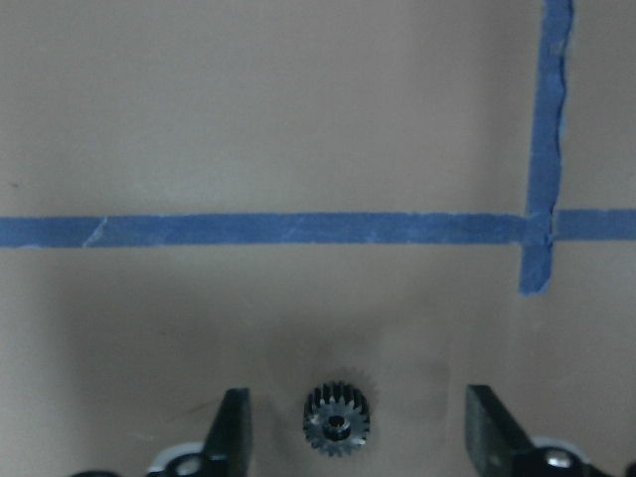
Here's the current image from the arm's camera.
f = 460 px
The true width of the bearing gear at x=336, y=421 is 2.1cm.
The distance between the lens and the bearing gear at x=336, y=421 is 15.4cm.
